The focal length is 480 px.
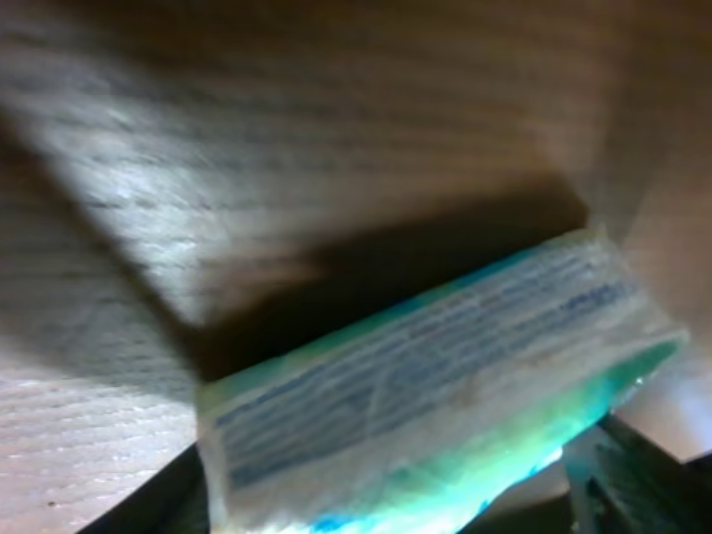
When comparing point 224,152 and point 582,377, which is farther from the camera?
point 582,377

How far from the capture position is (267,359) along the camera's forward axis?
8.5cm

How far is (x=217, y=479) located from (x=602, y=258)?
0.237 ft

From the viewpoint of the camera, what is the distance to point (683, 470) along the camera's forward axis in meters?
0.06

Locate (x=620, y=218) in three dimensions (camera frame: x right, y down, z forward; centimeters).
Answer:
(5.0, -0.9, 8.7)

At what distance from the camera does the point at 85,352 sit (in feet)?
0.23

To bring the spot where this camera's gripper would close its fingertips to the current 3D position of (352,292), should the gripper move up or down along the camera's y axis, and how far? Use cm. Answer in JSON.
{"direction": "up", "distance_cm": 3.0}

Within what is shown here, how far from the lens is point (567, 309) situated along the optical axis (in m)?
0.08

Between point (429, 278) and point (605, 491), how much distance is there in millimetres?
44

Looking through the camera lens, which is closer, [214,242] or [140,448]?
[214,242]

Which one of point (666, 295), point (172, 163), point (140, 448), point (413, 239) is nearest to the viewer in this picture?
point (172, 163)

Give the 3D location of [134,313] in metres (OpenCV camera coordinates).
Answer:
(-0.030, 0.006, 0.067)

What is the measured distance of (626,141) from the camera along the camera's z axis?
7.1 cm

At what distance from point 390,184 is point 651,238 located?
6.6 centimetres

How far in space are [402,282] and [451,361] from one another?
0.60 inches

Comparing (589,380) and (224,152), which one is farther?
(589,380)

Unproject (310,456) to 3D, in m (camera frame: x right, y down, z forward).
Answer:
(-0.006, 0.027, 0.070)

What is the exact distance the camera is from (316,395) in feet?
0.24

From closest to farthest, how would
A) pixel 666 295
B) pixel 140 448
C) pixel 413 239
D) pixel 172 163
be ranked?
pixel 172 163
pixel 413 239
pixel 140 448
pixel 666 295

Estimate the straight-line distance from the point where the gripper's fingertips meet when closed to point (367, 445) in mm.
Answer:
27

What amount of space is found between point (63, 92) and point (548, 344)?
7.1 cm

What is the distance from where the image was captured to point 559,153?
2.71 inches

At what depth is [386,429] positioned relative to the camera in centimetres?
7.1

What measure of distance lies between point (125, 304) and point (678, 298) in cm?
13.4

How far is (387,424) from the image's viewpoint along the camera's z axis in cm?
7.1

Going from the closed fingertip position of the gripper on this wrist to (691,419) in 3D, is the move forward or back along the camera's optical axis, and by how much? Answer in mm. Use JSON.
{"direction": "forward", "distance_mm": 183}

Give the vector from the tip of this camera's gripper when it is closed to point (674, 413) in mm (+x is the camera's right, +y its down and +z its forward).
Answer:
(163, 44, 149)
